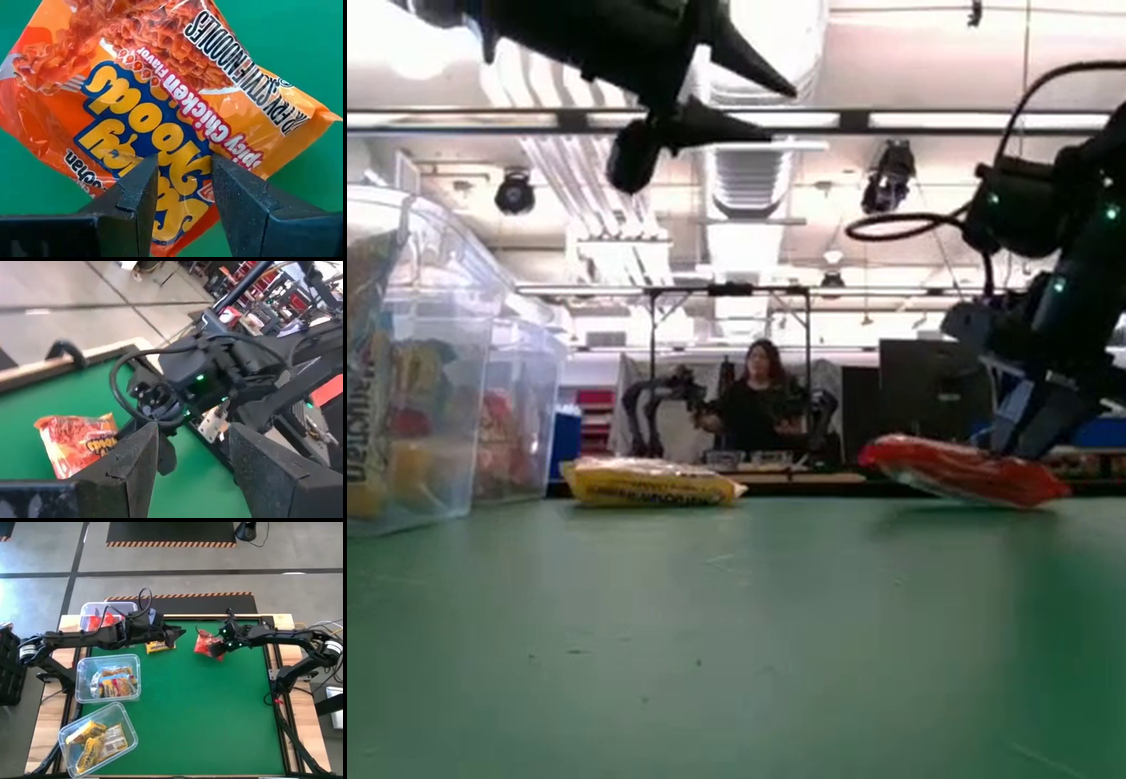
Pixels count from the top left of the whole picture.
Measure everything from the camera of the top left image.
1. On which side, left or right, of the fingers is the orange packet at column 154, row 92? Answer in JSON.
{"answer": "left"}
